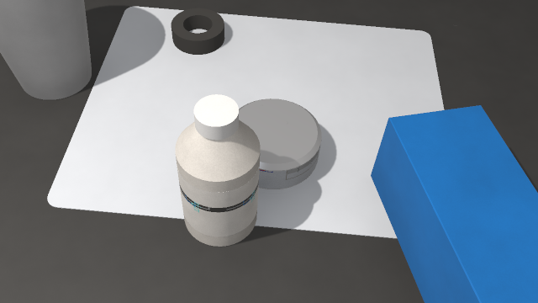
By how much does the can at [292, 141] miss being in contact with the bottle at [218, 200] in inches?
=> Approx. 0.3 inches
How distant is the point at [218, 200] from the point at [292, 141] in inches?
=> Approx. 4.2 inches
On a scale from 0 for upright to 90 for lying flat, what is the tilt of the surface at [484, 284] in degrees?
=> Approx. 90°
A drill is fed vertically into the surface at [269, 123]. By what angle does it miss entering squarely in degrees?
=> Approx. 0°
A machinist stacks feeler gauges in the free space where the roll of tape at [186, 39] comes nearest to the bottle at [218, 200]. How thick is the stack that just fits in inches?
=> Approx. 7.0 inches
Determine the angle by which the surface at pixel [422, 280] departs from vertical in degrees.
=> Approx. 0°
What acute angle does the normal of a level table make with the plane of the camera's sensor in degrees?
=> Approx. 50°
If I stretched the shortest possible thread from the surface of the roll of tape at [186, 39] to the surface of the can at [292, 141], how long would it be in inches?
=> Approx. 4.5 inches
